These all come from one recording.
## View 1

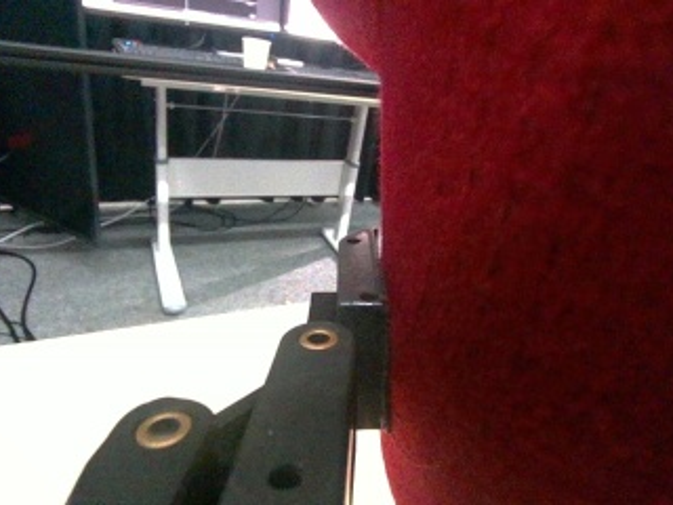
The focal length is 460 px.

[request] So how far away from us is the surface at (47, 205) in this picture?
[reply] 5.3ft
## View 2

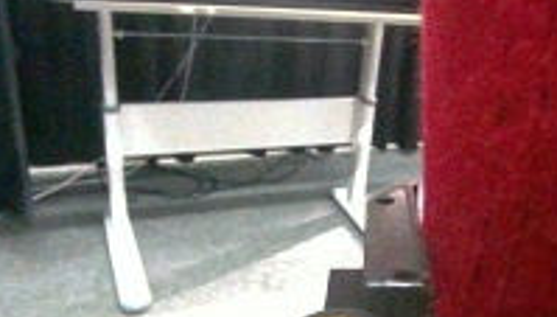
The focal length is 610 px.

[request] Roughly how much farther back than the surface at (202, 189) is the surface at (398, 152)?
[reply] 1.3ft
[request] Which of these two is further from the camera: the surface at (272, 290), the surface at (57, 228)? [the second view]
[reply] the surface at (57, 228)
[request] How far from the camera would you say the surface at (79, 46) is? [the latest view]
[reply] 6.5ft
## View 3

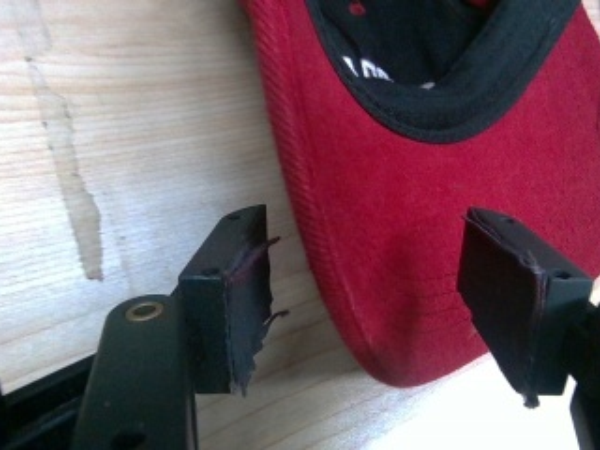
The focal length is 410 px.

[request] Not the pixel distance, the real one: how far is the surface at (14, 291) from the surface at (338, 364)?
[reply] 0.3ft
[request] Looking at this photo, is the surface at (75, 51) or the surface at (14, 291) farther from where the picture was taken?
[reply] the surface at (75, 51)
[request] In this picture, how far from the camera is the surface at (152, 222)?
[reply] 0.5ft
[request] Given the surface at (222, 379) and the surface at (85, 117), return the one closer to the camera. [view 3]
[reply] the surface at (222, 379)
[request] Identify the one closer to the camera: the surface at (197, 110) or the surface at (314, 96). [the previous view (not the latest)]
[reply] the surface at (197, 110)
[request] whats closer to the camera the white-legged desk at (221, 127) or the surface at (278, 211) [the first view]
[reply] the white-legged desk at (221, 127)
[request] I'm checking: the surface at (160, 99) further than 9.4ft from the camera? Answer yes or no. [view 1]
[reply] no
